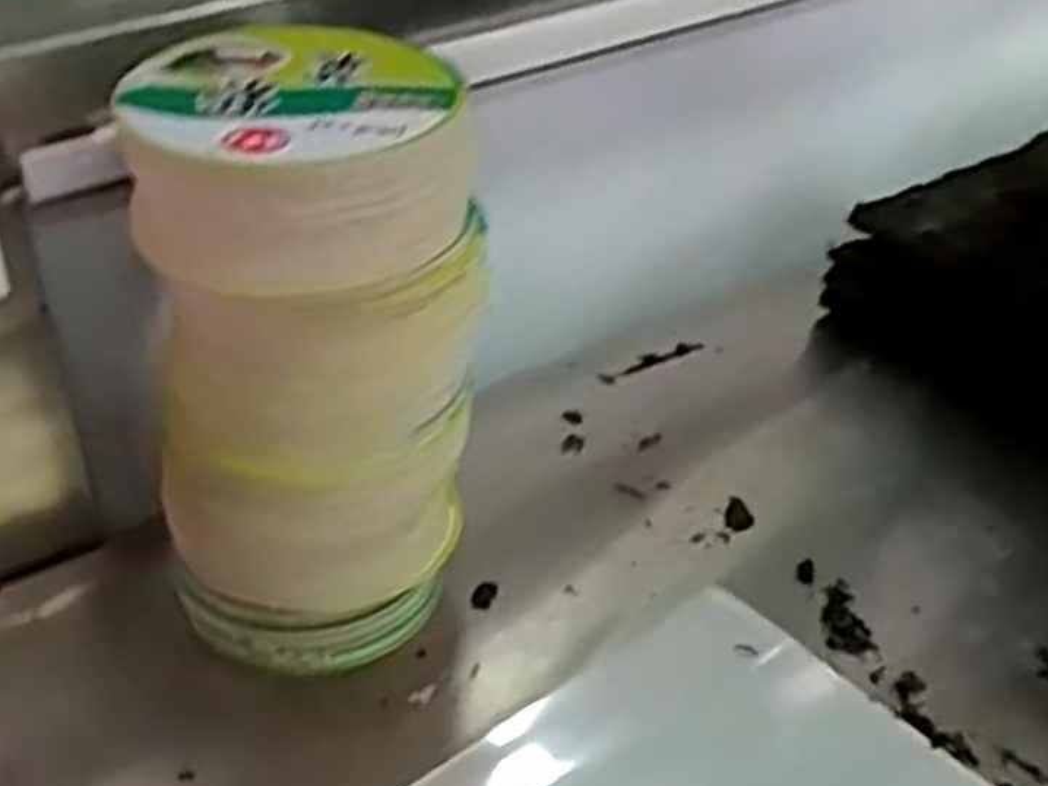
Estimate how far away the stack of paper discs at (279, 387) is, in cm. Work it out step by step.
Opposite edges: (275, 24), (358, 668)
Actual size ≈ 30.3 cm
Size in the image = √((358 − 275)² + (668 − 24)²) = 649 px
Focal length ≈ 1150 px
Distance = focal length × actual size / size in the image = 1150 × 30.3 / 649 = 53.7 cm
